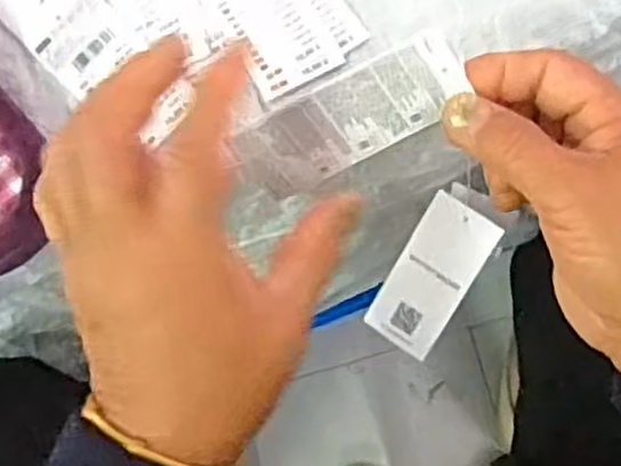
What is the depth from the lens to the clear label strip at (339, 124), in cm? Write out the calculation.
Edge pixels: (247, 173), (460, 59)
Physical span across the view ≈ 9.4 cm
Span in the image = √((460 − 247)² + (173 − 59)²) = 242 px
Focal length ≈ 810 px
Distance = focal length × physical span / span in the image = 810 × 9.4 / 242 = 31.5 cm
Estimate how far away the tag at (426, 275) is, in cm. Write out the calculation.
Edge pixels: (473, 209), (389, 341)
Physical span across the view ≈ 9.1 cm
Span in the image = √((473 − 389)² + (341 − 209)²) = 156 px
Distance = focal length × physical span / span in the image = 810 × 9.1 / 156 = 47.2 cm
